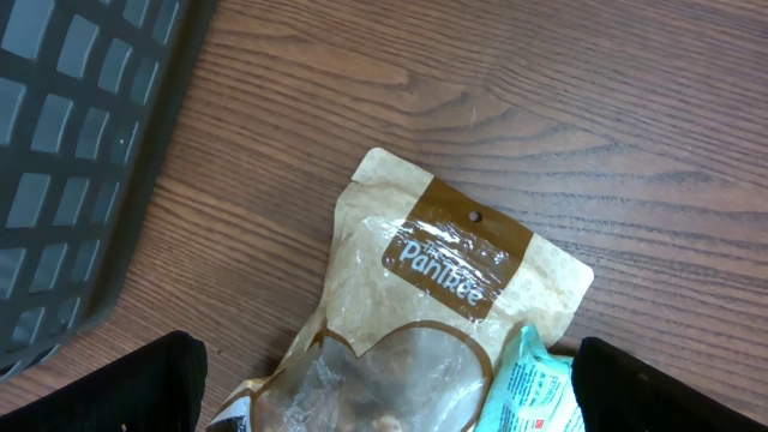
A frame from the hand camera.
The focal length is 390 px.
(1) How far ahead of the fingertips, in the direction they point, is the tan Panitee pouch near <444, 276>? Answer in a sentence.
Solution: That'd be 11.4 cm.
(2) How far ahead of the fingertips, in the direction they point, is the teal packet near <532, 403>? Answer in a sentence.
Solution: That'd be 7.0 cm.
(3) Quick one: in the hand's frame, is the teal packet near <532, 403> up or down from the tool line, and how far? Answer in a sentence.
Solution: The teal packet near <532, 403> is 10.7 cm down.
(4) Are the gripper and the tan Panitee pouch near <444, 276> aligned to within 4 cm?
Solution: No.
(5) Would you need to slide right to line up with the teal packet near <532, 403>?
Solution: Yes.
